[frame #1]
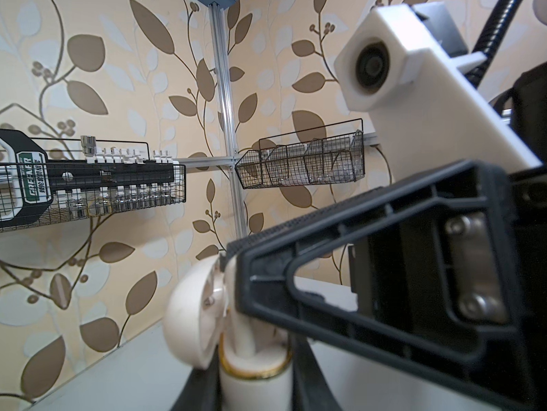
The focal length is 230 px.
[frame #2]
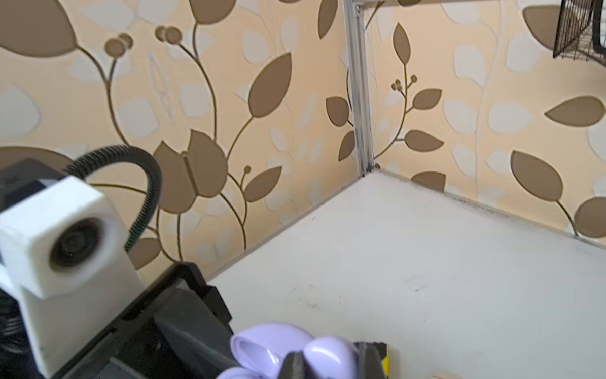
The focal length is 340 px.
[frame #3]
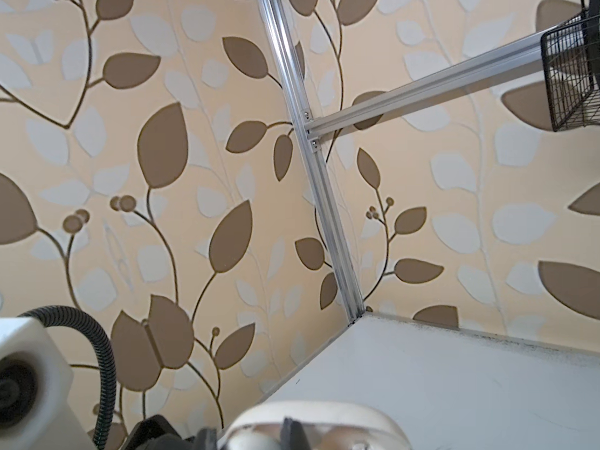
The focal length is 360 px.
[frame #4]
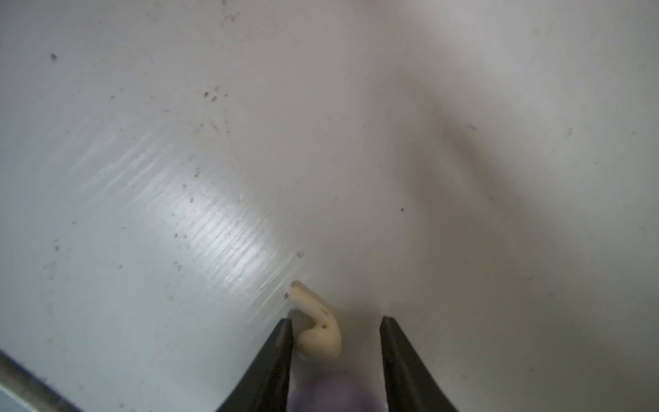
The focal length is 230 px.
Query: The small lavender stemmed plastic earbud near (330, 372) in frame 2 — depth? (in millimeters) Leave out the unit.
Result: 94
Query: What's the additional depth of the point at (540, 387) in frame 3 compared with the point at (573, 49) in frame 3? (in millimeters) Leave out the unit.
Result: 149
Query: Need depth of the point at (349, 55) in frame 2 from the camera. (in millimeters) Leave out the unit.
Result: 846
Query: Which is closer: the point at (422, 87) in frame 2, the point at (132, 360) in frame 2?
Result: point at (132, 360) in frame 2
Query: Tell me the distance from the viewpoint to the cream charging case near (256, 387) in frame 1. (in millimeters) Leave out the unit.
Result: 58
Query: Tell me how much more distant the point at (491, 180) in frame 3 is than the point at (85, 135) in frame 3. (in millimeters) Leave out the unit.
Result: 84
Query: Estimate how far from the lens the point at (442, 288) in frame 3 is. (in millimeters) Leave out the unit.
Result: 752
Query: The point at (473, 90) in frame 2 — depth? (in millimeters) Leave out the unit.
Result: 662
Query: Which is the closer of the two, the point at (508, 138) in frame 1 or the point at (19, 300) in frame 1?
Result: point at (508, 138) in frame 1
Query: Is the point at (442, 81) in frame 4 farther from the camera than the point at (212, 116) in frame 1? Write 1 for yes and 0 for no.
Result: 0
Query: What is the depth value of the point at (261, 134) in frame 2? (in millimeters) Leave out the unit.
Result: 750
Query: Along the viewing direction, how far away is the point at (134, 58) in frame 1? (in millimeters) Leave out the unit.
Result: 606
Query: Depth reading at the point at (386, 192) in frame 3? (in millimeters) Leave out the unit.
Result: 768
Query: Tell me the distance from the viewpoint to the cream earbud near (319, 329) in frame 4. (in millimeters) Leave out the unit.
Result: 97
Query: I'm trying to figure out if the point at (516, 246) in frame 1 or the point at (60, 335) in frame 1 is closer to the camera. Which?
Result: point at (516, 246) in frame 1
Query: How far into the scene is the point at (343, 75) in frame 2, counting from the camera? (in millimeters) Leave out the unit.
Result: 858
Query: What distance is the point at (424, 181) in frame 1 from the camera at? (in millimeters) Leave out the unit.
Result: 71
